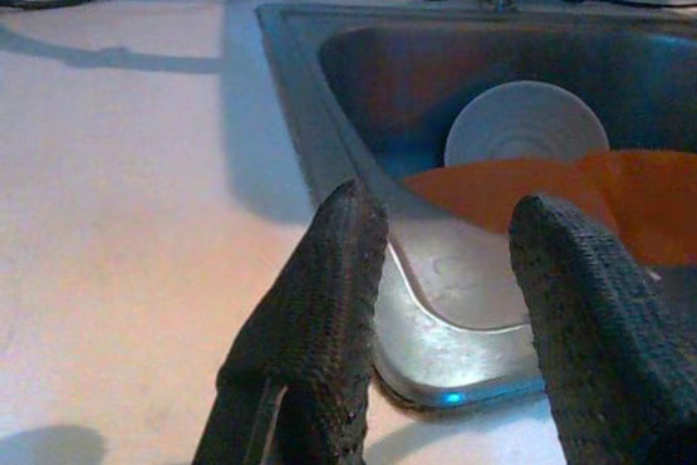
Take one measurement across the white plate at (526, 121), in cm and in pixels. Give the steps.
True size ~ 15.2 cm
Endpoints: (453, 124), (598, 119)
Size in the image = sqrt((598 - 453)**2 + (124 - 119)**2) = 145 px
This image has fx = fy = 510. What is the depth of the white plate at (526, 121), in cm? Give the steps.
Depth = focal length * true size / size in the image = 510 * 15.2 / 145 = 53.5 cm
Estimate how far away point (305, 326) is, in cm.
6.4
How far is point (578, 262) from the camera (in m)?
0.074
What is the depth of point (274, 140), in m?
0.262
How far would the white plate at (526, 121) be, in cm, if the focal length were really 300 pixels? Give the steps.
Depth = focal length * true size / size in the image = 300 * 15.2 / 145 = 31.4 cm
